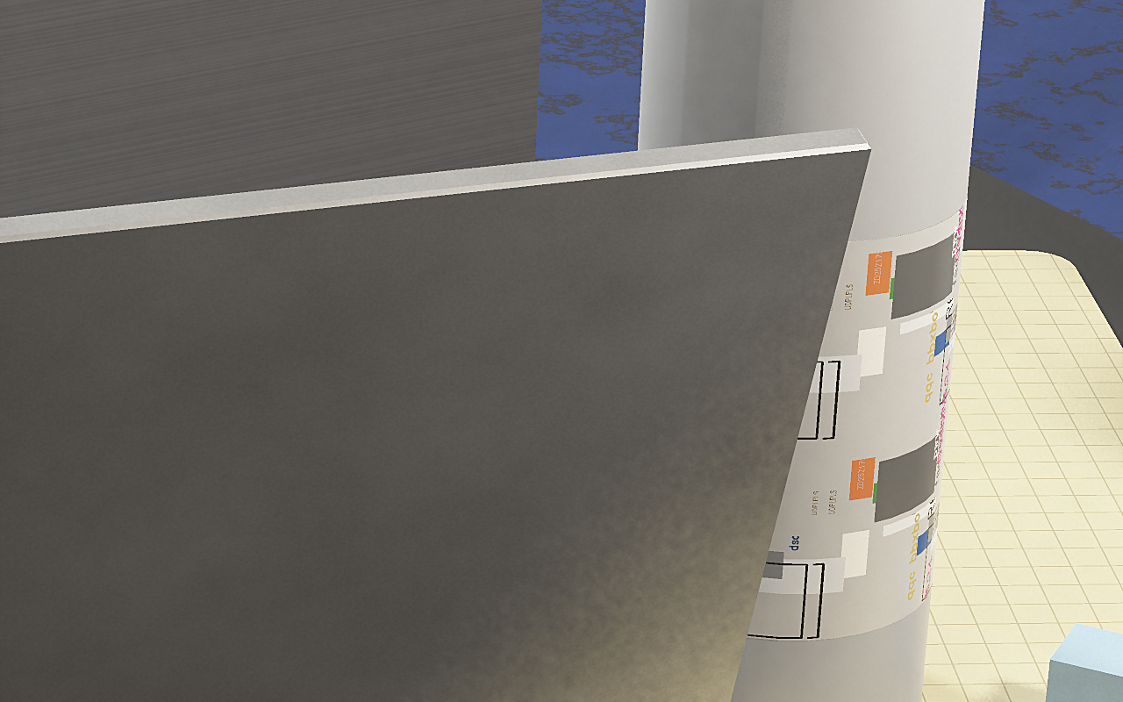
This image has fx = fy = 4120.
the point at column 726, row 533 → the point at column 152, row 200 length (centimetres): 72.4
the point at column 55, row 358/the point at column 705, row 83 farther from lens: point at column 705, row 83
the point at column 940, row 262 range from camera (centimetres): 107.6
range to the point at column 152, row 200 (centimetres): 170.6
